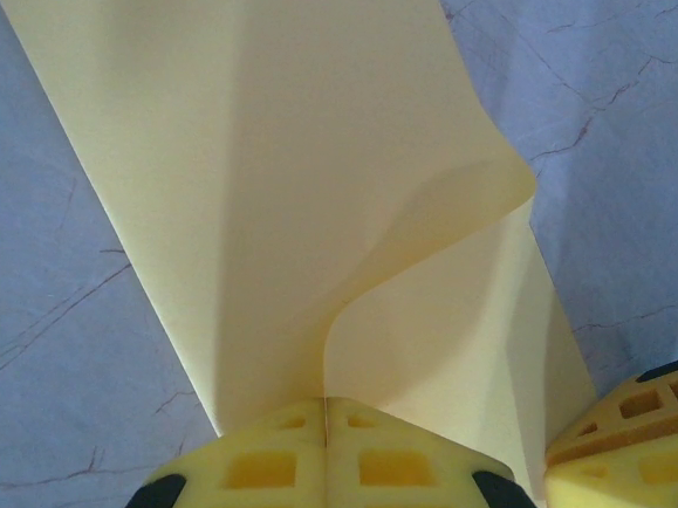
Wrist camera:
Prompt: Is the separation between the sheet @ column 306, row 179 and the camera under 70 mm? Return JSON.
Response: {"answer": false}

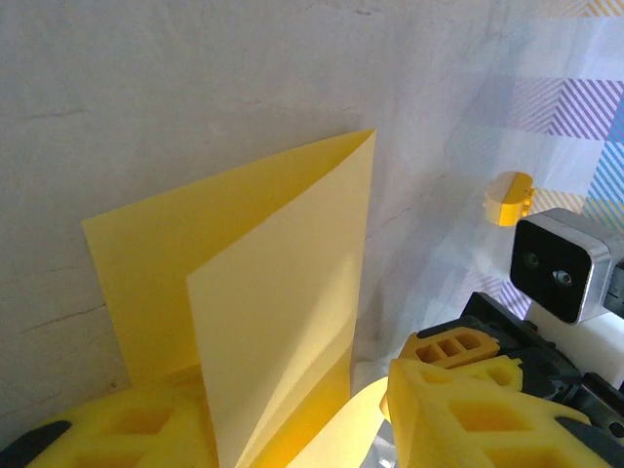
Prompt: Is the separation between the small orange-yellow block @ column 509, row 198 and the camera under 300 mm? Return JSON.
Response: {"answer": false}

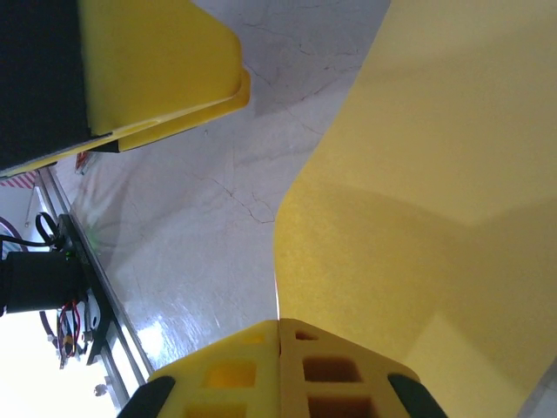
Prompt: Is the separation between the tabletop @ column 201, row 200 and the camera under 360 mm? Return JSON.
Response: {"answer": true}

